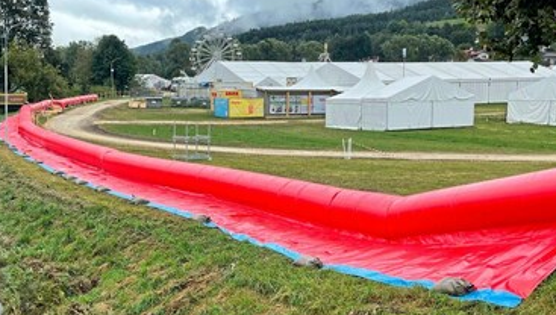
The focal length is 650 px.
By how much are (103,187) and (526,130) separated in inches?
1084

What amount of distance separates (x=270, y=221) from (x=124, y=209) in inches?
141

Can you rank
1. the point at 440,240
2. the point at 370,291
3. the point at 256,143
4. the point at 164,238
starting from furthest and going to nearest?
1. the point at 256,143
2. the point at 164,238
3. the point at 440,240
4. the point at 370,291

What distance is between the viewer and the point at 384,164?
19.7m

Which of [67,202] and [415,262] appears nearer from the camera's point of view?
[415,262]

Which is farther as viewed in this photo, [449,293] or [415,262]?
[415,262]

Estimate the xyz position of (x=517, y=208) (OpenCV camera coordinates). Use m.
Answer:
(2.59, 0.55, 7.28)

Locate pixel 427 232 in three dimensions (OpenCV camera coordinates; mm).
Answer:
(1840, 922, 8199)

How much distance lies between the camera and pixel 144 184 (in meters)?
14.9

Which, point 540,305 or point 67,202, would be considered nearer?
point 540,305

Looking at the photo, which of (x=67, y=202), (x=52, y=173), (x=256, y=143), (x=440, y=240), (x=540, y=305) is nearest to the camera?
(x=540, y=305)

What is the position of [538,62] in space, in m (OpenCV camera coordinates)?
(2.73, -1.00, 7.03)

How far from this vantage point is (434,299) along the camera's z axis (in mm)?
6186

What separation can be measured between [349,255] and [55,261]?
563 centimetres

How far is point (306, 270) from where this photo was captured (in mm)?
7845

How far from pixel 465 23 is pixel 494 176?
9994mm

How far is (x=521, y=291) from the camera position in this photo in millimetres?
5880

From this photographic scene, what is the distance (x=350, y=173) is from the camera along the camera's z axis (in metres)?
17.0

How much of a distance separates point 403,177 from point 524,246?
8891 mm

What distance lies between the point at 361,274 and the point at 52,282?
530 centimetres

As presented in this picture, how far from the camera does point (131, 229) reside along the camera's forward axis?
1128cm

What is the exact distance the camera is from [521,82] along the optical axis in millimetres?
69488

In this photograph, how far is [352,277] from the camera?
7324 millimetres
